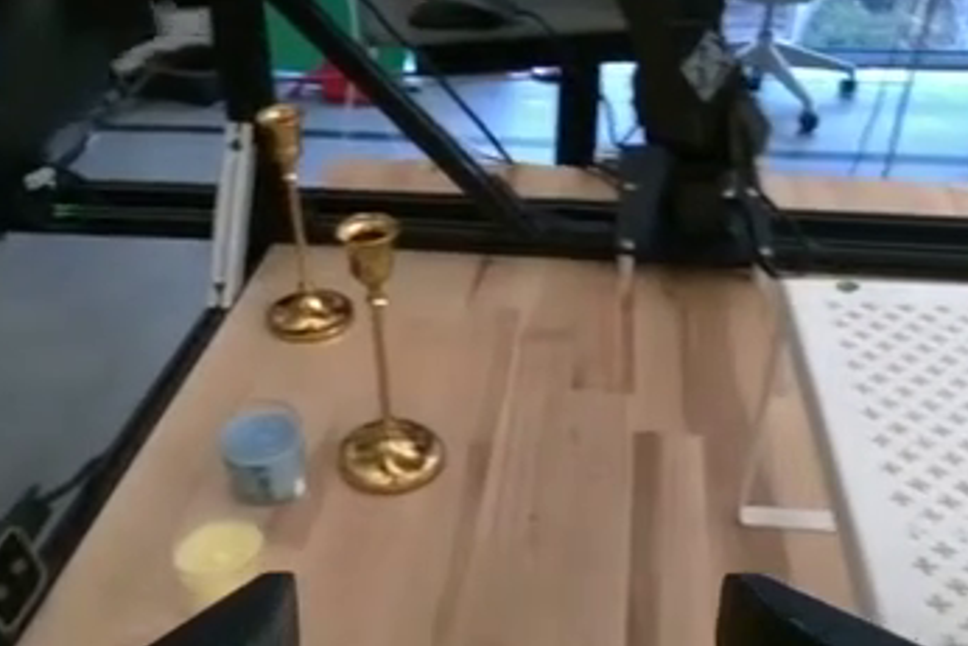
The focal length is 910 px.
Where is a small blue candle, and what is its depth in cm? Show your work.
Position in the image: (267, 451)
Opposite edges: (261, 409), (261, 504)
Apparent size = 504 - 409 = 95 px
True size: about 5.9 cm
Distance from the camera = focal length * true size / apparent size = 910 * 5.9 / 95 = 56.5 cm
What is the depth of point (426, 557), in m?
0.517
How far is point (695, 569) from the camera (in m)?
0.501
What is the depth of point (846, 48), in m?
3.296
